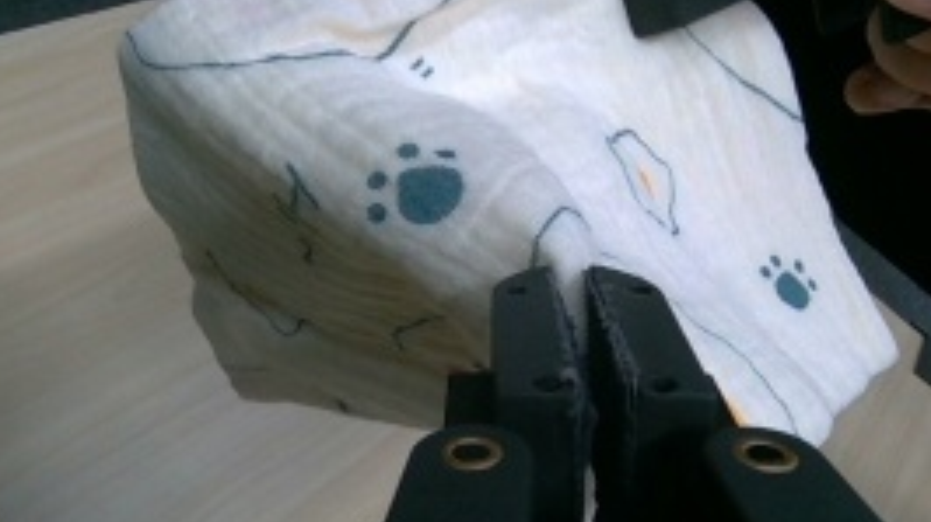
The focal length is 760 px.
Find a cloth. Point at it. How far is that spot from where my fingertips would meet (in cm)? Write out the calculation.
Where the fingertips would meet: at (569, 334), depth ≈ 11.4 cm
Cloth: at (418, 131), depth ≈ 12.2 cm
Forward = object depth - fingertip depth = 12.2 - 11.4 = 0.8 cm
Right of the fingertips ≈ -2.3 cm
Down from the fingertips ≈ -3.2 cm
Straight-line distance = √(forward² + right² + down²) = √(0.8² + (-2.3)² + (-3.2)²) = 4.0 cm
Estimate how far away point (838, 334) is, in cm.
19.2
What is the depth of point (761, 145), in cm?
19.8
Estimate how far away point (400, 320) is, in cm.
14.0
